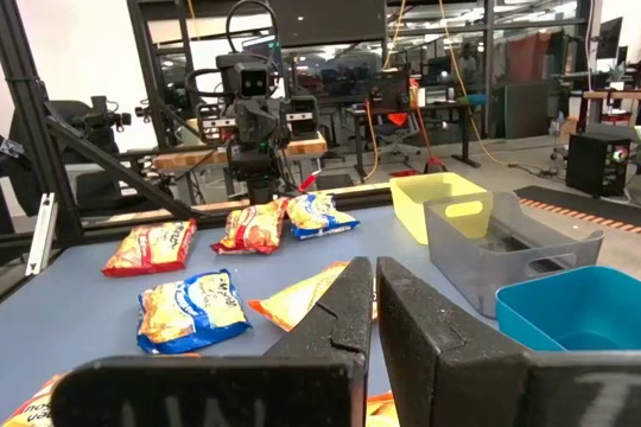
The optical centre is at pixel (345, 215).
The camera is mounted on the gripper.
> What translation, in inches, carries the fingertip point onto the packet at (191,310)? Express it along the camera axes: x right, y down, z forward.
(-6.8, 3.5, 12.0)
